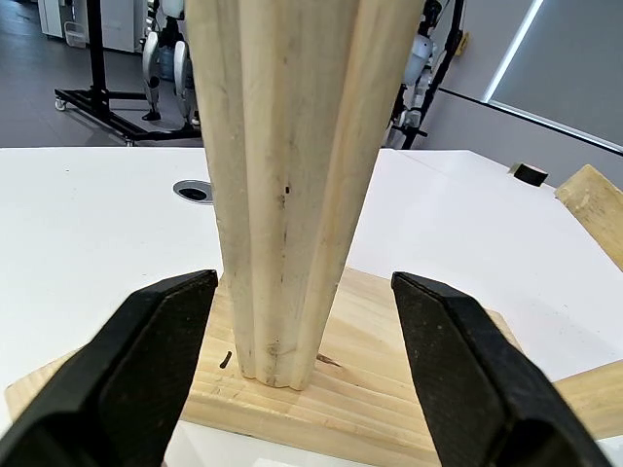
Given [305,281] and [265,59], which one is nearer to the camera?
[265,59]

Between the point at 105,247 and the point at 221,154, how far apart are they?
0.215m

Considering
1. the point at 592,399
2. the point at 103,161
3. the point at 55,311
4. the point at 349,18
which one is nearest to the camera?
the point at 349,18

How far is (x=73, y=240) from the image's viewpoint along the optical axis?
232 mm

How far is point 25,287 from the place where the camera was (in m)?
0.188

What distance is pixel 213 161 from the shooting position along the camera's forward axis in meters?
0.077

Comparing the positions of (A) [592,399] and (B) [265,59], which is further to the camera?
(A) [592,399]

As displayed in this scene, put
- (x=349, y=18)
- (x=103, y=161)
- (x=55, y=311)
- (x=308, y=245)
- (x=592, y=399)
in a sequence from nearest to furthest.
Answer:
(x=349, y=18), (x=308, y=245), (x=592, y=399), (x=55, y=311), (x=103, y=161)

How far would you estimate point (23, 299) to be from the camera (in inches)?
7.16

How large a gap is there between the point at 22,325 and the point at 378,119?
8.68 inches

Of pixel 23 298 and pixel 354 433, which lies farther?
pixel 23 298

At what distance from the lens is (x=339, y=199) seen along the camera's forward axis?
0.262 ft

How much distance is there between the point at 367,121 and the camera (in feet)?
0.221

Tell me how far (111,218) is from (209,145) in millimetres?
244

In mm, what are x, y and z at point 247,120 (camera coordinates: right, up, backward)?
(-15, 31, -68)

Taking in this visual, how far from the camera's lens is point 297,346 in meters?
0.122

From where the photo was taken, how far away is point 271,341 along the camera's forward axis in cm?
12.0

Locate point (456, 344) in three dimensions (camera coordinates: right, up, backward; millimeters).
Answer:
(31, -19, -63)

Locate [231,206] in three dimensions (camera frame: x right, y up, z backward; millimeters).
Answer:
(-23, 14, -85)

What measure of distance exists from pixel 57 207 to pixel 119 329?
0.897 ft

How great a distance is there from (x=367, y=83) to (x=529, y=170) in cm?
120.9

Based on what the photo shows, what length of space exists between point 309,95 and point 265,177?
2.2cm

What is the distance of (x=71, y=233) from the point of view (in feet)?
0.777
